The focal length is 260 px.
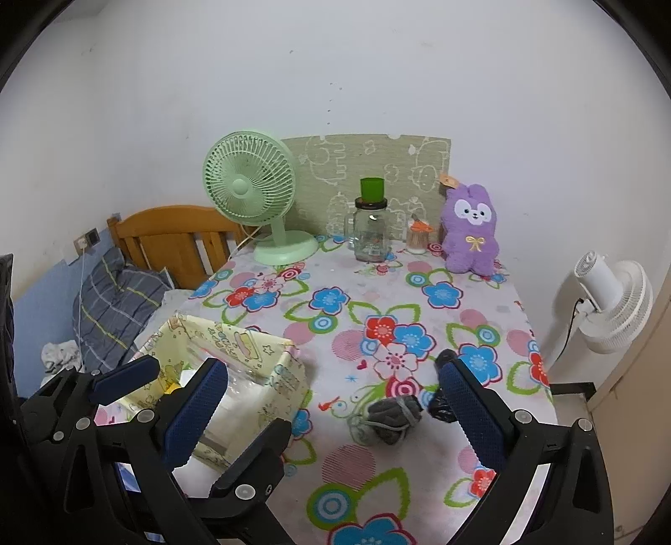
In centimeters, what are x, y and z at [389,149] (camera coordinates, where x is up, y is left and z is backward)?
(34.1, -13.8, -56.3)

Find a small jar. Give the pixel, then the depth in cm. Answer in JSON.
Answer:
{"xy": [417, 239], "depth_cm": 59.4}

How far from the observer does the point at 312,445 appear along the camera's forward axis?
0.261 m

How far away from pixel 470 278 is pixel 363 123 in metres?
0.447

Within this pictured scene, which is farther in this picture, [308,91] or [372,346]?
[308,91]

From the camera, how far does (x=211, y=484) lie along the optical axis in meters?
0.211

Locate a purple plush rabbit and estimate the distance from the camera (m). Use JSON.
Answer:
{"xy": [472, 234], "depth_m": 0.498}

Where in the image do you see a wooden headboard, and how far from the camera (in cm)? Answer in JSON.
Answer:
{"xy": [176, 239], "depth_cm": 88.1}

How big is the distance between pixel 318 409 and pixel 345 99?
653 millimetres

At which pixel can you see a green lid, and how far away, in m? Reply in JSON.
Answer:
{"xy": [373, 190], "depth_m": 0.509}

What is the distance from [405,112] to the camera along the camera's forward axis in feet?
1.631

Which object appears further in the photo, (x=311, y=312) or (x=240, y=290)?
(x=240, y=290)

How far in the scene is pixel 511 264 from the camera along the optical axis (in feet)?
2.045

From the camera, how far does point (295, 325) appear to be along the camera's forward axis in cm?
43.6

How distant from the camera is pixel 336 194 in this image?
0.672 meters

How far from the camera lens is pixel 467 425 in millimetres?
78

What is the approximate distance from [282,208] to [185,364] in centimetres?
35.9

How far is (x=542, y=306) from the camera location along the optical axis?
0.652 meters

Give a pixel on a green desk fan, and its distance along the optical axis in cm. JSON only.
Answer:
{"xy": [251, 188], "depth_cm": 46.8}

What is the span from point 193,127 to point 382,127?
1.957ft

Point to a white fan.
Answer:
(612, 302)

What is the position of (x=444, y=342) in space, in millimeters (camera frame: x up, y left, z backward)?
(-87, -175, -376)

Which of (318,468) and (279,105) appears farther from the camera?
(279,105)
